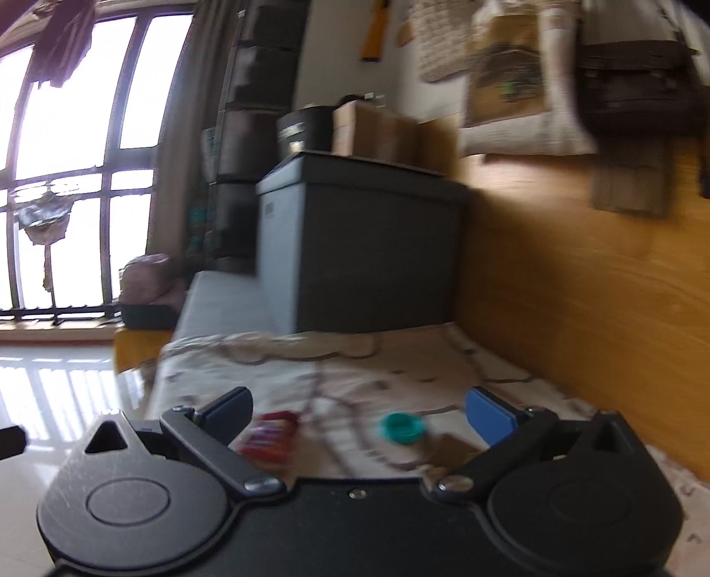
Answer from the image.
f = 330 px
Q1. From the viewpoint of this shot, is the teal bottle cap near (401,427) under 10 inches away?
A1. Nope

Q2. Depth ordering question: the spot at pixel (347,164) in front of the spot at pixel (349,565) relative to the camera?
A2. Nope

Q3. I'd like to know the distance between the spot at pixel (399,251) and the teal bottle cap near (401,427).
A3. Approximately 14.3 inches

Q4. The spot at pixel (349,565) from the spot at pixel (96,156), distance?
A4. Approximately 91.9 inches

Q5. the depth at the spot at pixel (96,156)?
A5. Approximately 54.3 inches

